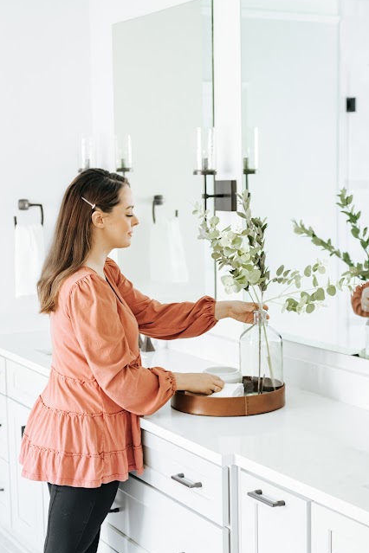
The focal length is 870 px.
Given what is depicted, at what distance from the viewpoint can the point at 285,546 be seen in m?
1.89

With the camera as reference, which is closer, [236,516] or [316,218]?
[236,516]

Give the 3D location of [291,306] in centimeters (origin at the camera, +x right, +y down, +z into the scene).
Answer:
(30, 8, 243)

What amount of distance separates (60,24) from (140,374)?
2.01m

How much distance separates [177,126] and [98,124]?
71 cm

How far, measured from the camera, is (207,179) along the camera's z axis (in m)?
3.02

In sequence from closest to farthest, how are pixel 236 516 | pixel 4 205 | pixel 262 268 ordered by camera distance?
pixel 236 516 < pixel 262 268 < pixel 4 205

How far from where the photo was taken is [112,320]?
2252 millimetres

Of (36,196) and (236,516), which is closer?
(236,516)

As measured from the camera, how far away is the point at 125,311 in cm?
239

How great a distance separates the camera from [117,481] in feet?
7.84

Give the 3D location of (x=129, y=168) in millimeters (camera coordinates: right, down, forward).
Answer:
(-219, -431, 3492)

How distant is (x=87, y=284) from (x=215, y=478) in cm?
60

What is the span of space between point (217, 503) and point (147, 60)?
1875 millimetres

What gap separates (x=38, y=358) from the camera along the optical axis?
10.4 ft

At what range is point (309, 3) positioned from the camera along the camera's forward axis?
2504mm

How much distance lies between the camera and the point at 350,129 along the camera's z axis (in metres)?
2.39

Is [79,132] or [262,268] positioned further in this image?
[79,132]

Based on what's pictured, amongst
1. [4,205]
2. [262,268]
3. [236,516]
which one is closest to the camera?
[236,516]

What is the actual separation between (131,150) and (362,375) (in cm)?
149

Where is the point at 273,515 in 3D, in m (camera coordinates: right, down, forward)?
(0.20, 0.53, 1.92)

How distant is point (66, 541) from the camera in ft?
7.57

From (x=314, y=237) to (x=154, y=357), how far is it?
0.87 m
